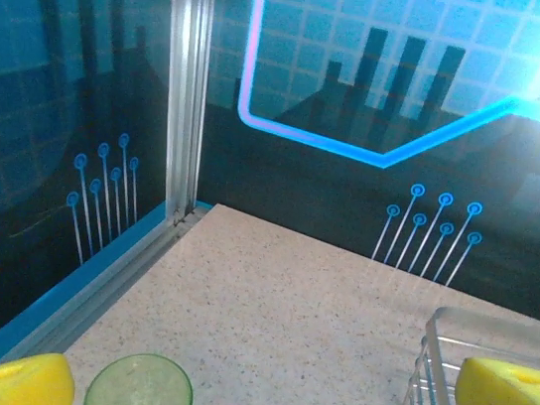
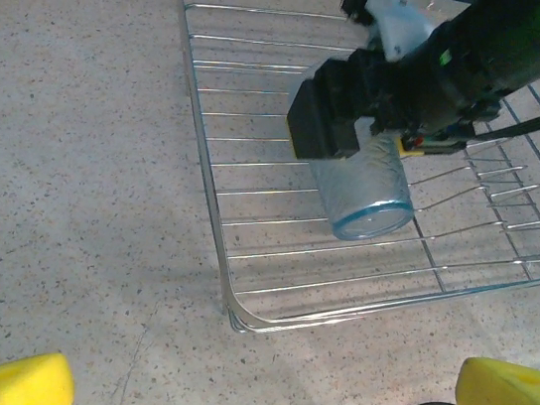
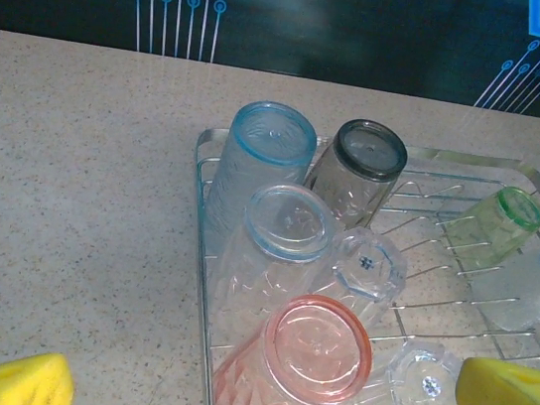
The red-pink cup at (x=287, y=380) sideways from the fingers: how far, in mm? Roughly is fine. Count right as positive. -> 12
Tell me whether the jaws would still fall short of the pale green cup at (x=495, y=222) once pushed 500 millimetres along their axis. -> no
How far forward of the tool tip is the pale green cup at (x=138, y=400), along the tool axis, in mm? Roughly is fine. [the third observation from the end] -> 154
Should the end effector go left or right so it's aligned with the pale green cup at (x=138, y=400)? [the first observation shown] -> left
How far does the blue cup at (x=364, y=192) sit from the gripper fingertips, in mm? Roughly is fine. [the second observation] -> 201
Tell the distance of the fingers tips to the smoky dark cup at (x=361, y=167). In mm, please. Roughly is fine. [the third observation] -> 230
